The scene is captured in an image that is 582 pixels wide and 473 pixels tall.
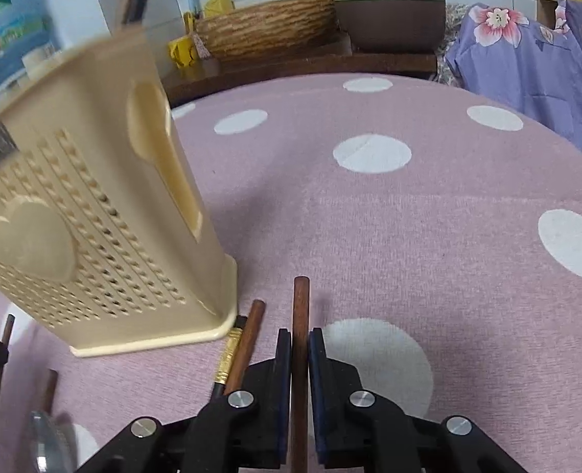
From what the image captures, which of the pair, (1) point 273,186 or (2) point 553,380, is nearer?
(2) point 553,380

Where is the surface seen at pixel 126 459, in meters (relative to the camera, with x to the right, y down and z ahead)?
(-0.035, 0.046, 0.047)

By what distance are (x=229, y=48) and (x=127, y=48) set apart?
690mm

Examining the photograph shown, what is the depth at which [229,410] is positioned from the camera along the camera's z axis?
6.6cm

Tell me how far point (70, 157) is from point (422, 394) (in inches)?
6.72

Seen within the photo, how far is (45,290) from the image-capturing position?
0.416ft

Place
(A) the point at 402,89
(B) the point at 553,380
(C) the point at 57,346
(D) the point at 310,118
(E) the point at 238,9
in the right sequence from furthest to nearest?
(E) the point at 238,9 > (A) the point at 402,89 > (D) the point at 310,118 > (C) the point at 57,346 > (B) the point at 553,380

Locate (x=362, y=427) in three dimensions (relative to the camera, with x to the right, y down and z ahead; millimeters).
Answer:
(17, 46, 65)

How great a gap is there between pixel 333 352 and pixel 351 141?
21.1 cm

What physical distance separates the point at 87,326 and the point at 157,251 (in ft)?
0.291

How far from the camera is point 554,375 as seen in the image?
0.106 m

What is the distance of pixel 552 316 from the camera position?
128mm

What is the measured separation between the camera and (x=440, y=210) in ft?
0.671

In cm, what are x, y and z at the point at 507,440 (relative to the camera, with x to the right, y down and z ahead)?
(9.8, 9.0, 9.4)

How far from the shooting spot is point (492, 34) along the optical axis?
0.442 m

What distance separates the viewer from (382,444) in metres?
0.054

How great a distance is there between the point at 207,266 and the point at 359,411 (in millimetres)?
108

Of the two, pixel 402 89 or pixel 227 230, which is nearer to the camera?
pixel 227 230

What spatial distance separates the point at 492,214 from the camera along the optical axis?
19.1 cm

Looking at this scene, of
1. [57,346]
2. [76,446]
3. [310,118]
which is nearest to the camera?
[76,446]

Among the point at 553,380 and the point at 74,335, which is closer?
the point at 553,380

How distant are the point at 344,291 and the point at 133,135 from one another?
0.438 feet

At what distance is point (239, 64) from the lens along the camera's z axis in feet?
2.234
